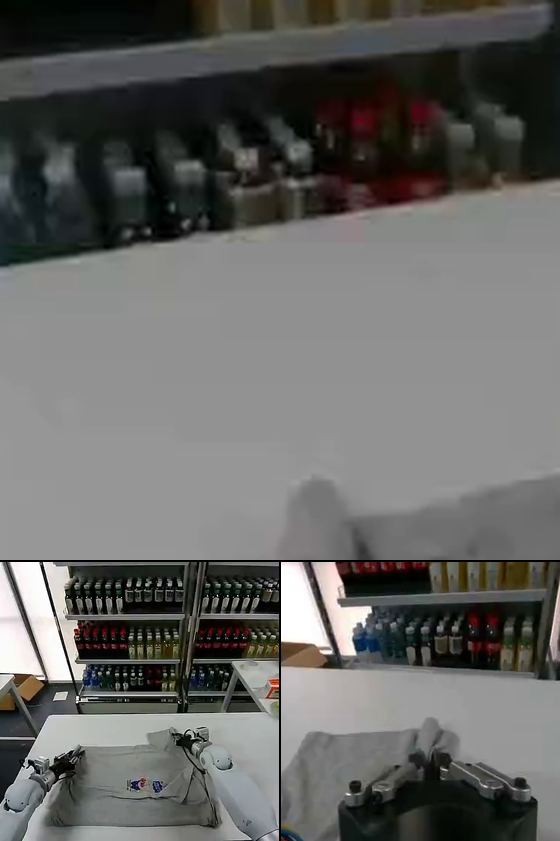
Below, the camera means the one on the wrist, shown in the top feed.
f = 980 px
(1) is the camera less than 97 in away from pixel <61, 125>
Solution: Yes.
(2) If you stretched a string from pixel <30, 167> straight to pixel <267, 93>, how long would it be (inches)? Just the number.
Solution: 11.7
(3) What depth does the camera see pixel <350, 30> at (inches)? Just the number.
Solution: 44.9
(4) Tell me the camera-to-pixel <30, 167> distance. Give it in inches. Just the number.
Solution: 46.2
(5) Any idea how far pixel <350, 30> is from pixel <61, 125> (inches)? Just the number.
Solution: 13.9
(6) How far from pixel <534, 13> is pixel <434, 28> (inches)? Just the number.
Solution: 5.8
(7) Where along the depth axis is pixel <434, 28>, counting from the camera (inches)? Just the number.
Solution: 46.3
